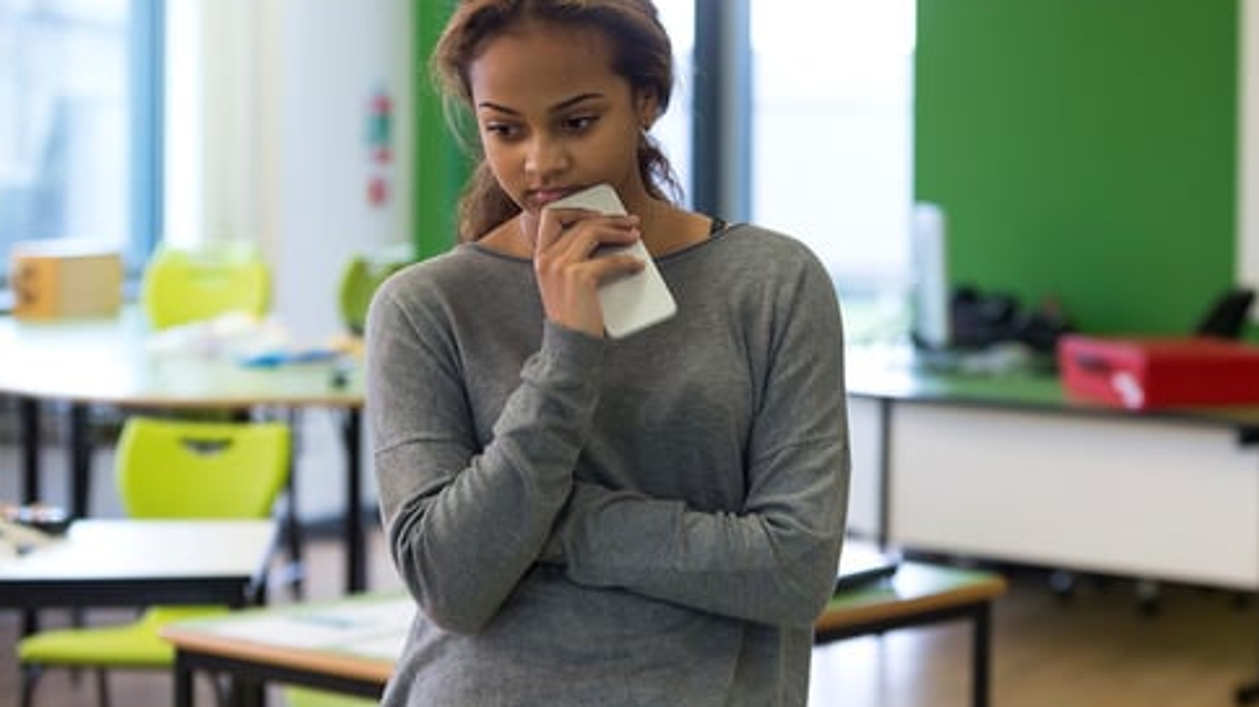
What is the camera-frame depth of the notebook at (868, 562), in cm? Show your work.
Opposite edges: (838, 564), (900, 564)
Real size across the view ≈ 9.2 cm
Size in pixels = 900 − 838 = 62 px
Focal length ≈ 2410 px
Depth = focal length × real size / size in pixels = 2410 × 9.2 / 62 = 357.6 cm
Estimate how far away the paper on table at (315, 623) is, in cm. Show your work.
Opposite edges: (186, 625), (412, 625)
Real size across the view ≈ 31.2 cm
Size in pixels = 412 − 186 = 226 px
Depth = focal length × real size / size in pixels = 2410 × 31.2 / 226 = 332.7 cm
